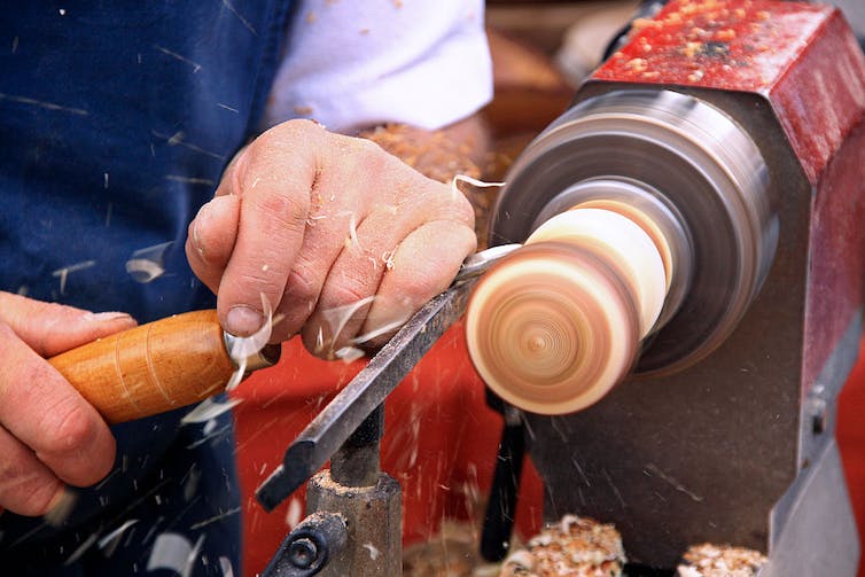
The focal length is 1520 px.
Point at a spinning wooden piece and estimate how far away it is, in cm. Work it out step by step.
Pixel: (567, 310)
Opposite edges: (496, 390), (647, 220)
Apparent size = sqrt((647 - 496)^2 + (390 - 220)^2) = 227 px
Actual size ≈ 7.8 cm
Distance = focal length * actual size / apparent size = 1520 * 7.8 / 227 = 52.2 cm
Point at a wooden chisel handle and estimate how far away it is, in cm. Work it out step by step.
Pixel: (154, 367)
Opposite edges: (69, 381), (278, 347)
Apparent size = sqrt((278 - 69)^2 + (381 - 347)^2) = 212 px
Actual size ≈ 7.7 cm
Distance = focal length * actual size / apparent size = 1520 * 7.7 / 212 = 55.2 cm
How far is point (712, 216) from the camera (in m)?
0.57
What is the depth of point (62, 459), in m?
0.59
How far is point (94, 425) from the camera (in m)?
0.57
